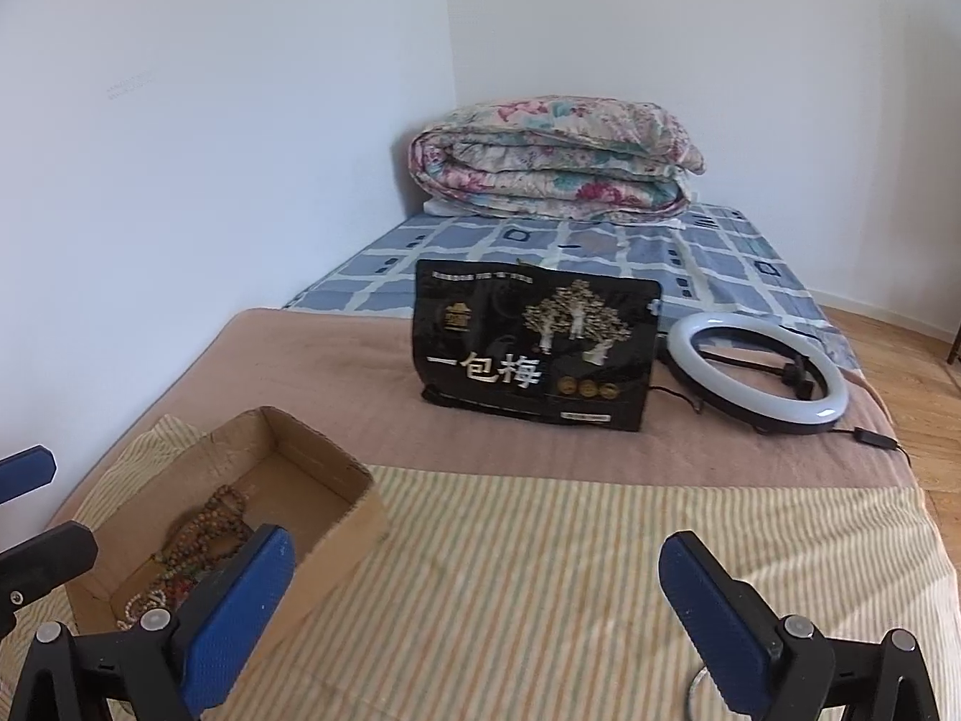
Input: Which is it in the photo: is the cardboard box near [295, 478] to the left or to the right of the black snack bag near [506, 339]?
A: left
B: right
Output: A
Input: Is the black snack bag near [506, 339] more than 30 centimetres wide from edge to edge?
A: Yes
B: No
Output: B
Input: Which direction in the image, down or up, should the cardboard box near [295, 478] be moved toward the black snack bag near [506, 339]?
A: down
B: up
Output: B
